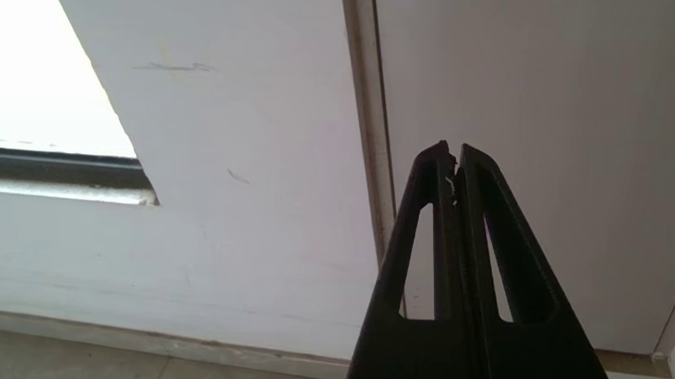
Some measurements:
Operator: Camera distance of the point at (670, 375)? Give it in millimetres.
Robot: 951 millimetres
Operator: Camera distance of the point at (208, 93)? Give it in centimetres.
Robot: 80.7 centimetres
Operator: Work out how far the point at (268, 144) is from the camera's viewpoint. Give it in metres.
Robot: 0.843 metres
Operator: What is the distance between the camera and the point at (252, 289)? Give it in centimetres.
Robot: 111.3 centimetres
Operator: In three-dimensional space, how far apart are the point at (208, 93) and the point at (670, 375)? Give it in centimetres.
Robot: 97.2 centimetres
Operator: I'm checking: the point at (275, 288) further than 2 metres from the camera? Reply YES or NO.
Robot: NO
